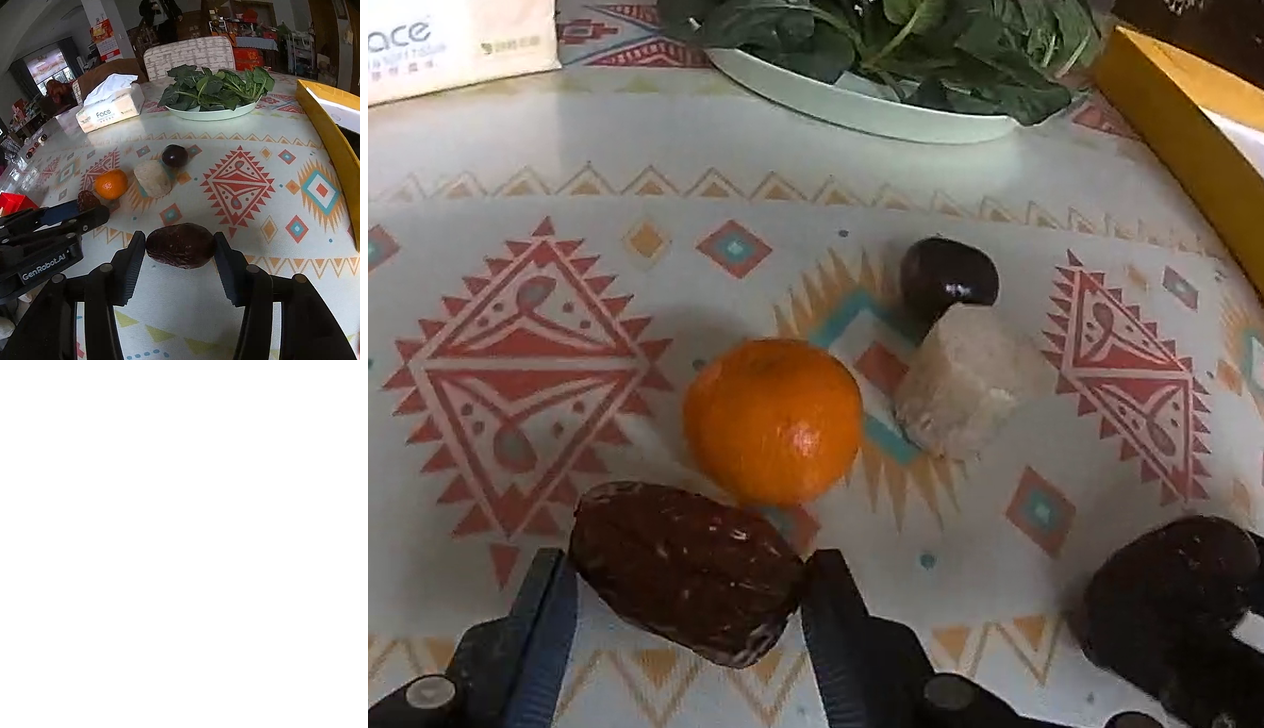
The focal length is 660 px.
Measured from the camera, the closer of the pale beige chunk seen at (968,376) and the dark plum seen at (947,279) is the pale beige chunk.
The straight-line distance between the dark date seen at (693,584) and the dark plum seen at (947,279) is 4.3 in.
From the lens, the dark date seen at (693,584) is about 4.1 in away.
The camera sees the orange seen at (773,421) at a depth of 4.8 in.
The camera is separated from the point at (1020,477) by 6.5 in.
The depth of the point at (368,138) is 7.7 in.
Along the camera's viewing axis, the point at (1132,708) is 5.1 in out.
